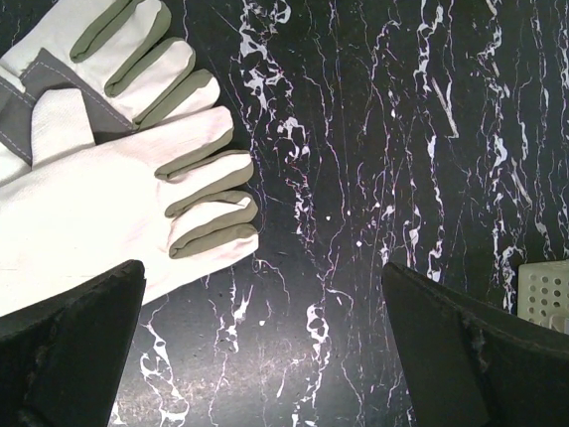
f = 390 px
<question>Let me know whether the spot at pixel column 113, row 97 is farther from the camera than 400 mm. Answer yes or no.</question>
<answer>No.</answer>
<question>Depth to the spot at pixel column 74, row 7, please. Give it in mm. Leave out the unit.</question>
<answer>291</answer>
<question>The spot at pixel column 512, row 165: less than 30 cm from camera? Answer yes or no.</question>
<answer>No.</answer>
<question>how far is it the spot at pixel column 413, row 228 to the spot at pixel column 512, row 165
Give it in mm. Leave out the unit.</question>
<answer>200</answer>
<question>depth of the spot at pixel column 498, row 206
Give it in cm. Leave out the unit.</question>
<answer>53.5</answer>
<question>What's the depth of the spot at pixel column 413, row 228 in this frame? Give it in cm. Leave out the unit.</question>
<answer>46.5</answer>
